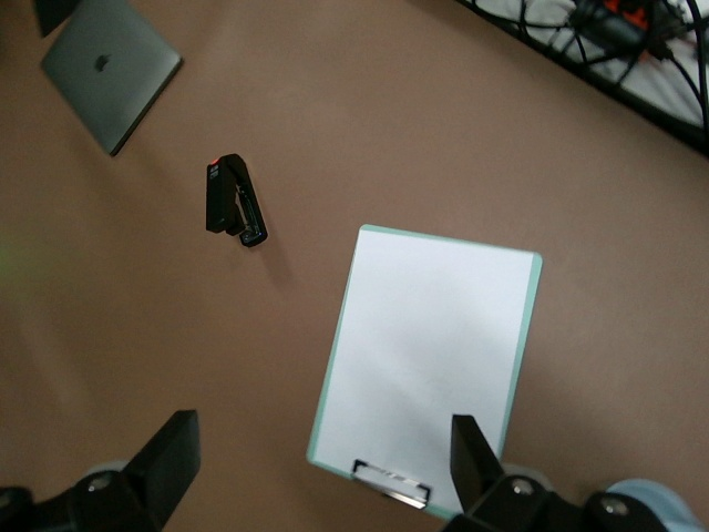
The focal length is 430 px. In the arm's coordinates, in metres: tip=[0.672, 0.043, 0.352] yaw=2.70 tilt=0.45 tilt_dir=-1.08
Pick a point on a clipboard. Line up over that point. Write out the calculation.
Clipboard: pixel (437, 310)
Spot straight below the gripper: (458, 360)
Gap right in the picture ≈ -0.022 m
Gap up in the picture ≈ 0.057 m
Picture right, in the arm's axes = (cos(yaw), sin(yaw)) = (cos(2.70), sin(2.70)) = (-0.904, 0.427)
Picture up, in the arm's axes = (-sin(yaw), cos(yaw)) = (-0.427, -0.904)
Move = gap right · picture right + gap up · picture up = -0.022 · (-0.904, 0.427) + 0.057 · (-0.427, -0.904) = (-0.004, -0.061) m
Goal = tip + move = (0.672, 0.043) + (-0.004, -0.061) = (0.668, -0.018) m
Length of the move = √((-0.004)² + (-0.061)²) = 0.061 m
Lined up before moving (within 0.02 m)? 0.061 ≥ 0.02, so no
